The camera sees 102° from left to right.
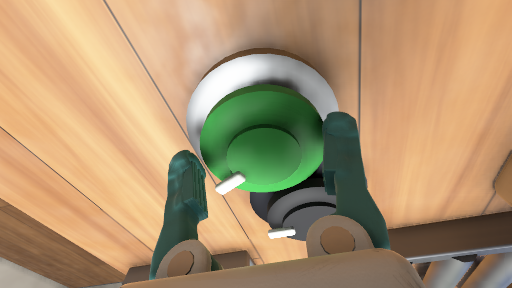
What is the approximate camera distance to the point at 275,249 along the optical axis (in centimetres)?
27.3

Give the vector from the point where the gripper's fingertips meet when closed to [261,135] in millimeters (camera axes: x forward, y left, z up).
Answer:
(-11, -1, 6)

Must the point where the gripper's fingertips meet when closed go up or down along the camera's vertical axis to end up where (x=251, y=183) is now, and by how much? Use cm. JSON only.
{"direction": "down", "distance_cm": 2.5}

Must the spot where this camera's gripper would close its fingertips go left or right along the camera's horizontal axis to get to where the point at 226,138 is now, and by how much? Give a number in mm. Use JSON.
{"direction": "left", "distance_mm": 19}

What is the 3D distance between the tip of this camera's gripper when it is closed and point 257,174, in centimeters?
1.9

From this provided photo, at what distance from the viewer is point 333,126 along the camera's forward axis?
0.099 m

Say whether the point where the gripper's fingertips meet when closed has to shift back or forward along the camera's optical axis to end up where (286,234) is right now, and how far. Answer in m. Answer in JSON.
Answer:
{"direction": "forward", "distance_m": 0.044}

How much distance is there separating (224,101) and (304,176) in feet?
0.232

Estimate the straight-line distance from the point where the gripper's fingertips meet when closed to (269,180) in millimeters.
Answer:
25

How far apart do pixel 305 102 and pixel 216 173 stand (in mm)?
72

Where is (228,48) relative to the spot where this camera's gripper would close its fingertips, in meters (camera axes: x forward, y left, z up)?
(0.001, 0.018, 0.058)

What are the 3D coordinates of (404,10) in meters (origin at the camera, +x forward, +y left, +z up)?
(0.113, -0.081, 0.073)

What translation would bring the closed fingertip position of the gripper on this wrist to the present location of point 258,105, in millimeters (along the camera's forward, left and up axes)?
(-18, 1, 21)

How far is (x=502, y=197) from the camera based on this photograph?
19.2cm

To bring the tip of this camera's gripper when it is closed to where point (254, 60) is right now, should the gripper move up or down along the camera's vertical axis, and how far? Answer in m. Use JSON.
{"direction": "up", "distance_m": 0.047}

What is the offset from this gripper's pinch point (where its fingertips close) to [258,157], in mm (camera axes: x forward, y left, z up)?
(-2, 0, -7)

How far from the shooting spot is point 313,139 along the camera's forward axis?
0.389 feet

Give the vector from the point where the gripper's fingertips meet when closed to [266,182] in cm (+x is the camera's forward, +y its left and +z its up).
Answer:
(1.1, -0.5, -2.4)

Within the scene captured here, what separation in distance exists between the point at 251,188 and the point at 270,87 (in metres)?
0.070

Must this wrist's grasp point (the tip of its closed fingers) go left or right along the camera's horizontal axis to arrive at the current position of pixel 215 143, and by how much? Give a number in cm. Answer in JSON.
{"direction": "left", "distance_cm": 2.5}
